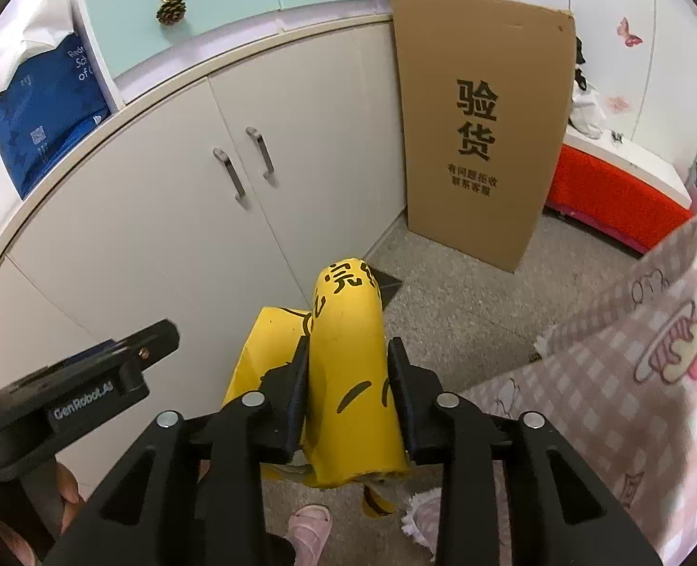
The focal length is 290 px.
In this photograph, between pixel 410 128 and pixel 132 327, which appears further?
pixel 410 128

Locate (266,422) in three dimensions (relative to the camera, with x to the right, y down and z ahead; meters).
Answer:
(-0.023, 0.039, 0.072)

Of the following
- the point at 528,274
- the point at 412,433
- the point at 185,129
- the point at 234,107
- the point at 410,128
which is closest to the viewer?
the point at 412,433

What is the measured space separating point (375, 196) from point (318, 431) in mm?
818

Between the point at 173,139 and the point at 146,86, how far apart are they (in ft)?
0.498

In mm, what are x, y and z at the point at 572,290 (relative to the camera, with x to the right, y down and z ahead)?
(781, 35, 796)

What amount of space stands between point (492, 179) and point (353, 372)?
786 millimetres

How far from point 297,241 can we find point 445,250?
575 mm

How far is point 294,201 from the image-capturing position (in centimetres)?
57.7

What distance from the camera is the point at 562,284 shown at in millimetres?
818

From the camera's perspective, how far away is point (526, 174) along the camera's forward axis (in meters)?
0.616

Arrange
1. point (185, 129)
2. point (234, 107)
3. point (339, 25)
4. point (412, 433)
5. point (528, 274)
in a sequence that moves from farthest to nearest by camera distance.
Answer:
point (528, 274) → point (339, 25) → point (234, 107) → point (185, 129) → point (412, 433)

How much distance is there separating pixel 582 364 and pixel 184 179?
502mm

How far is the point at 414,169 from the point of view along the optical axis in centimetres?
83.6

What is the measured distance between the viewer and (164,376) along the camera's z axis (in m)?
0.467

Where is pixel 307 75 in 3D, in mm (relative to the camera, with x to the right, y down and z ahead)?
(-78, -386, 439)

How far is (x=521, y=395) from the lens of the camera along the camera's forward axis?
0.214 m

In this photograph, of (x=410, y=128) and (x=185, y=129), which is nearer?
(x=185, y=129)

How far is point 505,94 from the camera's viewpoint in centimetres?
48.6

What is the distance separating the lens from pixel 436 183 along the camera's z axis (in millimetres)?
822

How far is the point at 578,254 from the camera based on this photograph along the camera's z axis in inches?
34.23

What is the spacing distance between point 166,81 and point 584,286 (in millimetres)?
1301

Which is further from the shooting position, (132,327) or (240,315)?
(240,315)
